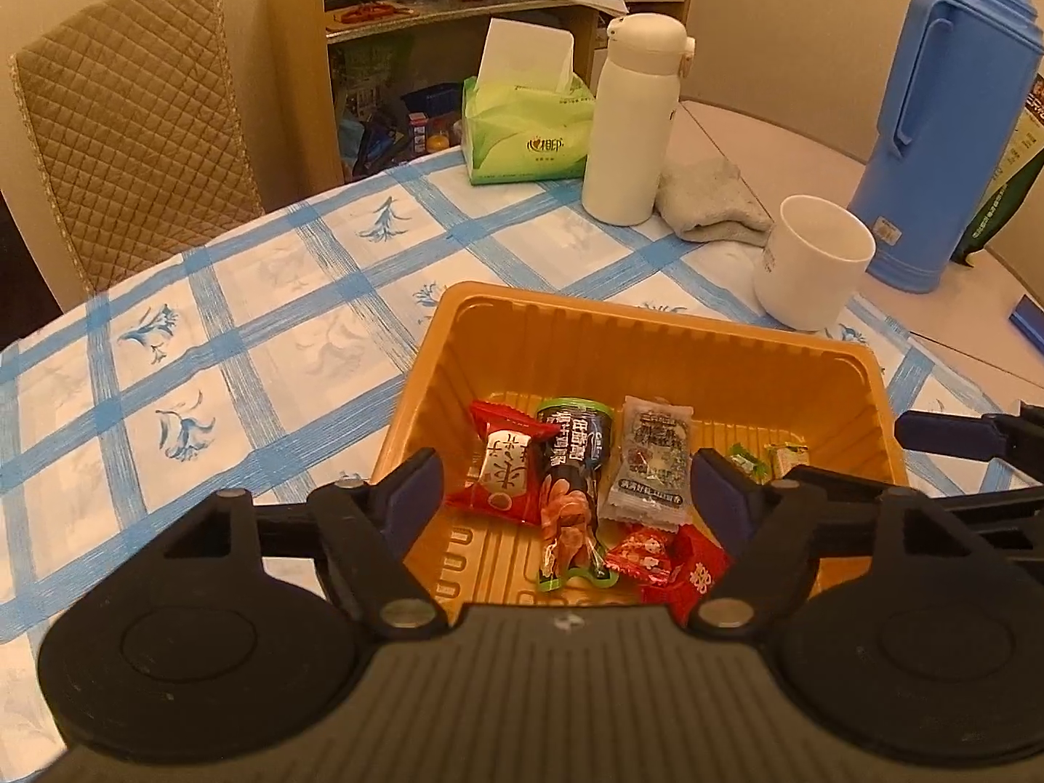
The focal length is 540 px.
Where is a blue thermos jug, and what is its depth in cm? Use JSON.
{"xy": [971, 47], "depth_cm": 31.5}
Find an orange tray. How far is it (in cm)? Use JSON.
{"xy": [757, 388], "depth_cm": 32.9}
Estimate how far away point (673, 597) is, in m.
0.235
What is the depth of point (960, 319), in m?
0.458
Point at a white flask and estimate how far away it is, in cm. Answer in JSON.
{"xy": [652, 51], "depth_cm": 37.4}
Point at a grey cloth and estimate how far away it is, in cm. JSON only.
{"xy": [704, 201], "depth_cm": 47.9}
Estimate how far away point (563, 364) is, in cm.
33.3
